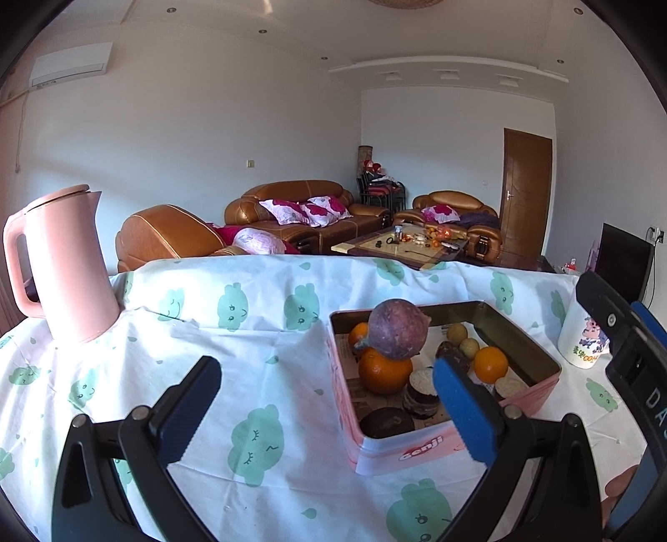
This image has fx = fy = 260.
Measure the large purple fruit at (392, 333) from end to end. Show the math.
Physical size ≈ 4.5 cm
Edge pixels: (386, 357), (401, 299)
Apparent size = √((401 − 386)² + (357 − 299)²) = 60 px
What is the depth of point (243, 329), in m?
0.292
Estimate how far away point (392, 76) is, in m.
3.056
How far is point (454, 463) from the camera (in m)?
0.136
